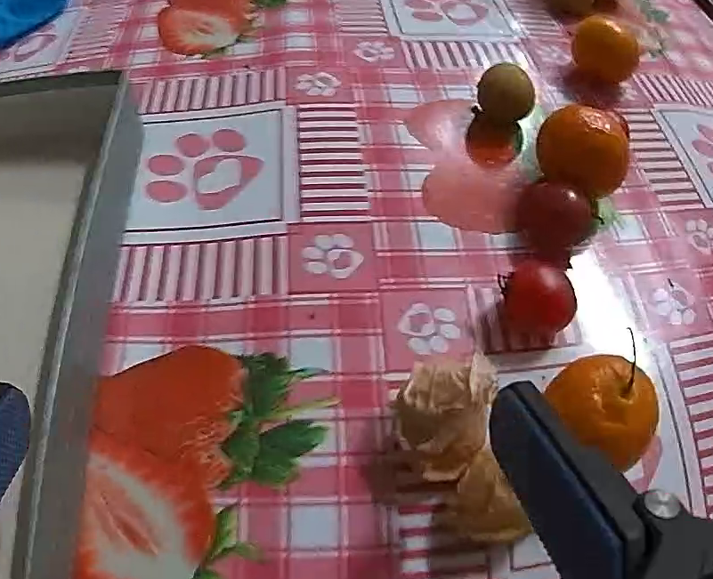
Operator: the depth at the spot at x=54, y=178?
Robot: It's roughly 19.5 cm from the lens.
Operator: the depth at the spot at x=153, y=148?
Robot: It's roughly 21.2 cm from the lens.
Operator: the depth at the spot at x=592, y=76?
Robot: It's roughly 24.0 cm from the lens.
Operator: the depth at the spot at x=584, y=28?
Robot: It's roughly 23.1 cm from the lens.
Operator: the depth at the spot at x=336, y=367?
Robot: It's roughly 16.4 cm from the lens.
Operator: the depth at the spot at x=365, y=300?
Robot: It's roughly 17.7 cm from the lens.
